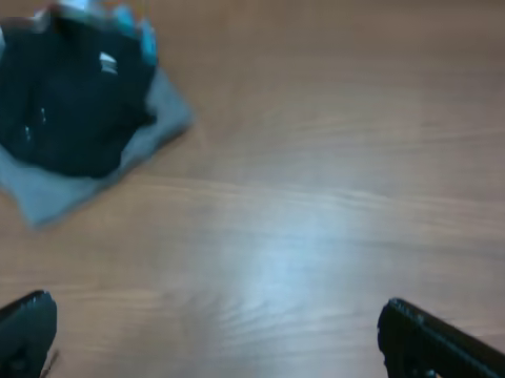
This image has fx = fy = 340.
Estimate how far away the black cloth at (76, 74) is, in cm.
44.2
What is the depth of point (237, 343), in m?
0.434
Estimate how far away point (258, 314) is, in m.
0.444
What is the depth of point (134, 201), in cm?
49.7
